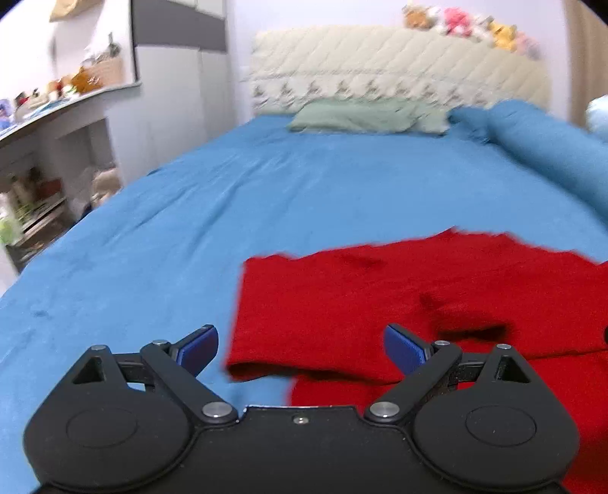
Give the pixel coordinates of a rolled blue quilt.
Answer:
[551, 152]

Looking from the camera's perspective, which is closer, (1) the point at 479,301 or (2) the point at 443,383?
(2) the point at 443,383

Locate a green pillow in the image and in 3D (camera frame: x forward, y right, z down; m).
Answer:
(365,116), at (1.008, 0.255, -0.594)

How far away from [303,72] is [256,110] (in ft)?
1.179

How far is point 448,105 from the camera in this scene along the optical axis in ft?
3.918

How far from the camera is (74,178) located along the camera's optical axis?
0.818 metres

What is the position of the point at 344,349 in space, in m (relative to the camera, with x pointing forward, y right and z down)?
(0.205, 0.032, 0.065)

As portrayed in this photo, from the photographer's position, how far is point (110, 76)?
0.696 metres

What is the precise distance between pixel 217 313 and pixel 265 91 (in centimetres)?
159.1

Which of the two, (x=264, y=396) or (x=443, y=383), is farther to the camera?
(x=264, y=396)

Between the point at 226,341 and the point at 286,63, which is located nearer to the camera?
the point at 226,341

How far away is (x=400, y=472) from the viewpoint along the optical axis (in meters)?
0.041

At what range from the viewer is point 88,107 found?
656 millimetres

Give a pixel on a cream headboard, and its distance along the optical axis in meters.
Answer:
(399,68), 1.190 meters

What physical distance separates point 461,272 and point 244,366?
0.791 ft

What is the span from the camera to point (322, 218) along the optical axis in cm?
40.1

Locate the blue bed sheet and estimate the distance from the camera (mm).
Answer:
(190, 213), 437 mm

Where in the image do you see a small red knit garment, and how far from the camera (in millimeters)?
[399, 304], 245 millimeters

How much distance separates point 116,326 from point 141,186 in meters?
0.458

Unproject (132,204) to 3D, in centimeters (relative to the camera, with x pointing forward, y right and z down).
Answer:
(48.8, -34.2, -12.0)

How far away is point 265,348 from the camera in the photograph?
0.209 meters

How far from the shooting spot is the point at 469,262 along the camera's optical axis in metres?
0.289
